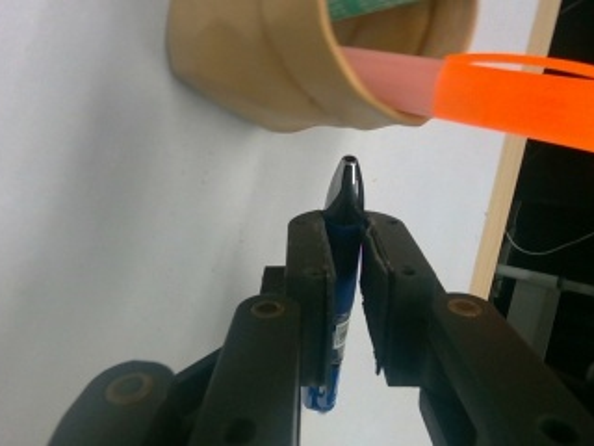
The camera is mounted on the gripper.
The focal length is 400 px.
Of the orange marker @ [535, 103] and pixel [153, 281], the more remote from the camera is pixel [153, 281].
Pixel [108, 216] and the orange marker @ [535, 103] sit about 5 inches from each other.
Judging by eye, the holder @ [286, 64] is 4 inches from the camera.
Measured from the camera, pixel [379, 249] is 3 inches away.
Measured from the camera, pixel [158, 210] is 6 inches away.
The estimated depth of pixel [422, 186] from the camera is 10 inches.
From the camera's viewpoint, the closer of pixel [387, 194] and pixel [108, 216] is pixel [108, 216].
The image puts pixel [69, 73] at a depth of 5 inches.
